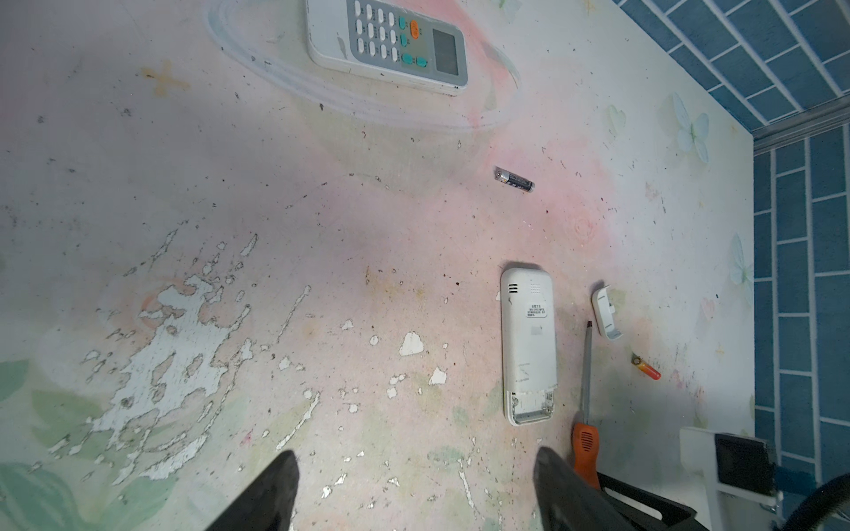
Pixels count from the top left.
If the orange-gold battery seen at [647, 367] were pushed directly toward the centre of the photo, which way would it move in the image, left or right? Left.
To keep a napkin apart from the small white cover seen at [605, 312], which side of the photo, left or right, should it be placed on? Left.
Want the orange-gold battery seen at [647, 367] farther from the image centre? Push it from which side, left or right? Left.
